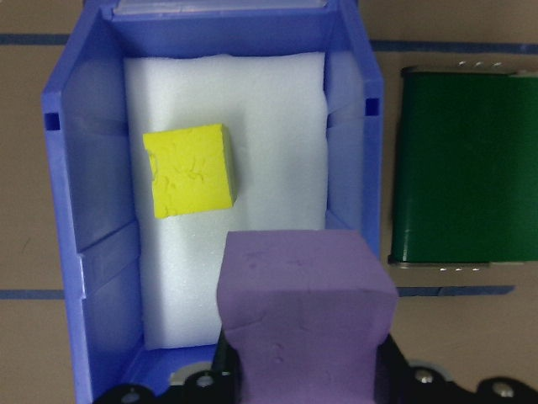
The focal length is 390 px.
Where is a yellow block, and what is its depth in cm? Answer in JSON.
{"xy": [191, 169], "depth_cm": 28.8}
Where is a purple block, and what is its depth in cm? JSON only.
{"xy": [304, 319], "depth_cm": 12.8}
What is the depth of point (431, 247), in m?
0.325
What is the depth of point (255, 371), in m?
0.134
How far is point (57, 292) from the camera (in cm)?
39.2
